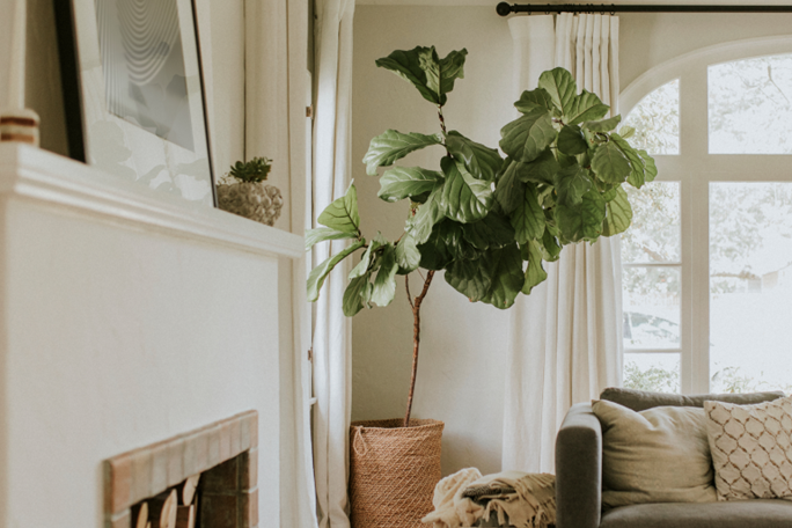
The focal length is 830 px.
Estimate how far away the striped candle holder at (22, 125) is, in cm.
118.8
